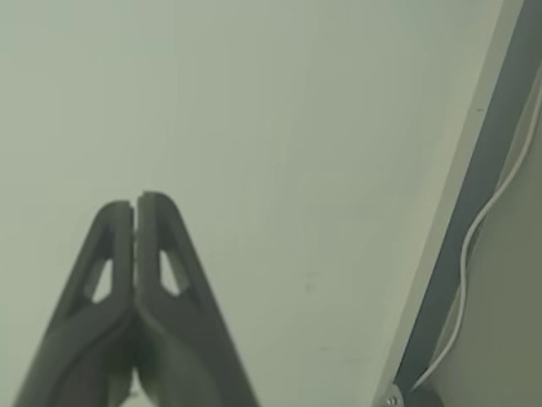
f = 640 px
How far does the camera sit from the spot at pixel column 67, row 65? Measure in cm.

63.0 cm

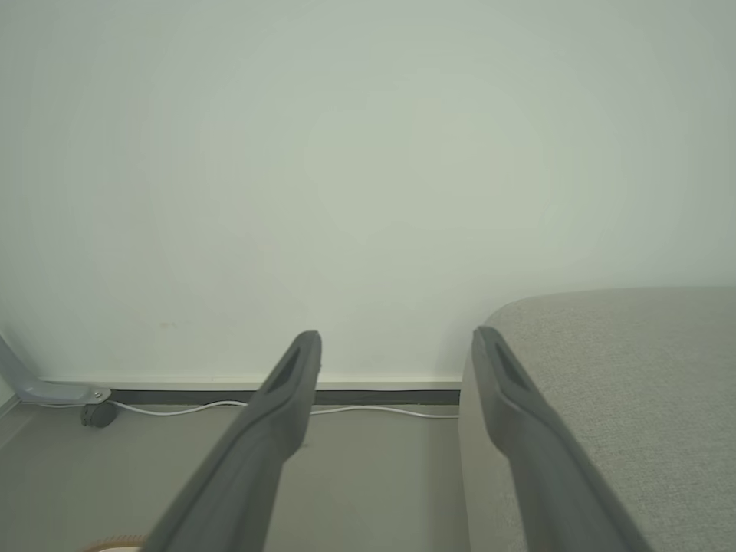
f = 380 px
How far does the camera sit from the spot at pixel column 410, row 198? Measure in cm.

58.2 cm

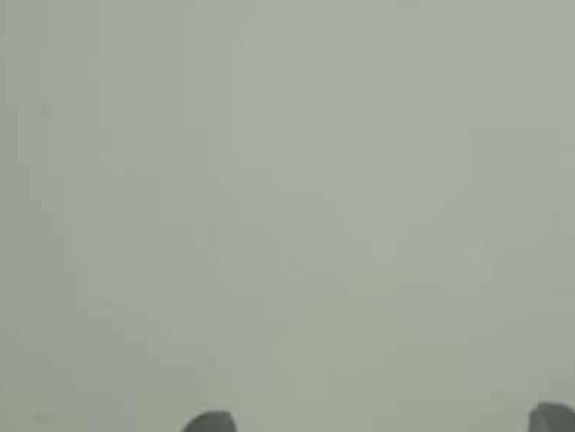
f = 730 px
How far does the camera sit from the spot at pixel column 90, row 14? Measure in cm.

61.8 cm

